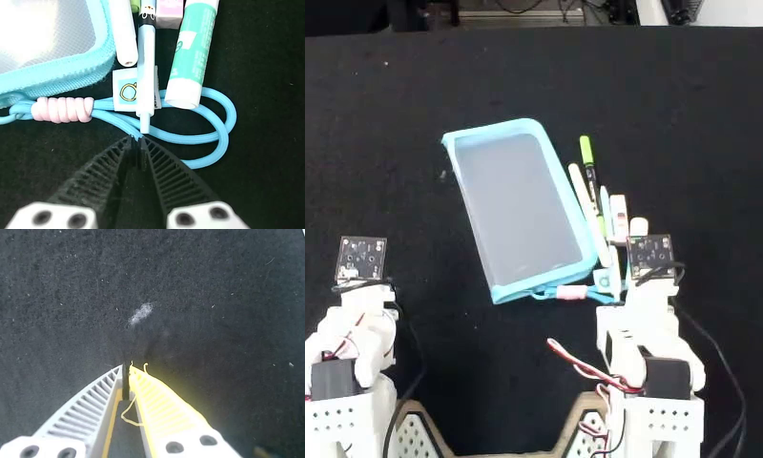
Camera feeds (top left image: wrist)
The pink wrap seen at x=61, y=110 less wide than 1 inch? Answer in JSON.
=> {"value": true}
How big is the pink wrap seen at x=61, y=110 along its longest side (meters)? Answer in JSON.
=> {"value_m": 0.035}
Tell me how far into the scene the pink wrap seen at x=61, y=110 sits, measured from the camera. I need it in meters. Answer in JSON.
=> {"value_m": 0.130}
